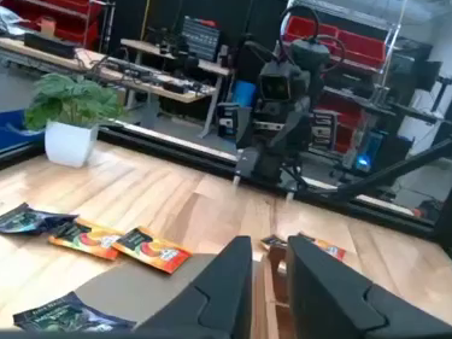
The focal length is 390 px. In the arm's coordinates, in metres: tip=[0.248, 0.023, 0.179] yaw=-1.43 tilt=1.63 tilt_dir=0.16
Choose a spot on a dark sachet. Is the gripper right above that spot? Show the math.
Dark sachet: at (23, 220)
Spot straight below the gripper: below the picture
Gap right in the picture ≈ -0.206 m
Gap up in the picture ≈ 0.304 m
Picture right, in the arm's axes = (cos(yaw), sin(yaw)) = (cos(-1.43), sin(-1.43)) = (0.140, -0.990)
Picture up, in the arm's axes = (-sin(yaw), cos(yaw)) = (0.990, 0.140)
Move = gap right · picture right + gap up · picture up = -0.206 · (0.140, -0.990) + 0.304 · (0.990, 0.140) = (0.272, 0.246) m
Target = tip + move = (0.248, 0.023) + (0.272, 0.246) = (0.520, 0.269) m
Length of the move = √(0.272² + 0.246²) = 0.367 m
Lined up (within 0.02 m)? 0.367 ≥ 0.02, so no
